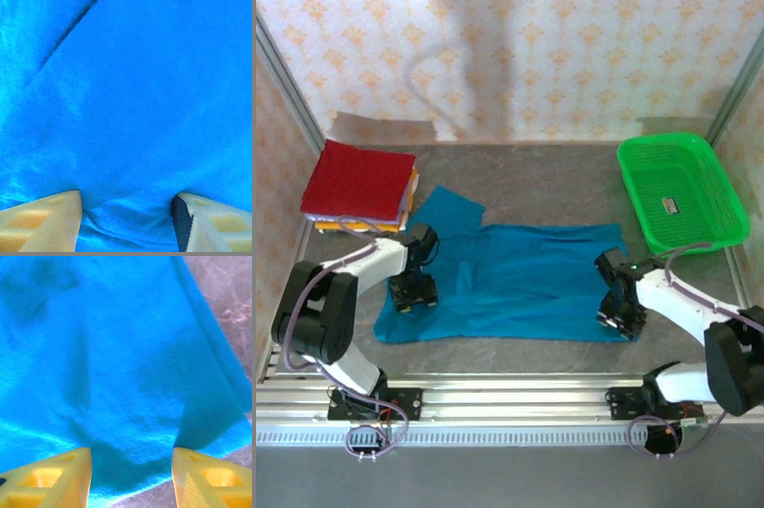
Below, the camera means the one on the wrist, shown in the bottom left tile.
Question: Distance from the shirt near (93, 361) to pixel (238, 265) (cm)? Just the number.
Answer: 6.5

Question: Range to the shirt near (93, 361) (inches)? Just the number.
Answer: 3.3

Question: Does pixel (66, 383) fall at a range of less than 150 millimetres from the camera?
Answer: Yes

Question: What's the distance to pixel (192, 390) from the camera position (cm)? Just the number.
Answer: 9.0

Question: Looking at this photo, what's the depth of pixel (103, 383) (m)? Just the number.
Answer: 0.089

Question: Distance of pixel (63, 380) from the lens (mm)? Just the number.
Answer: 87

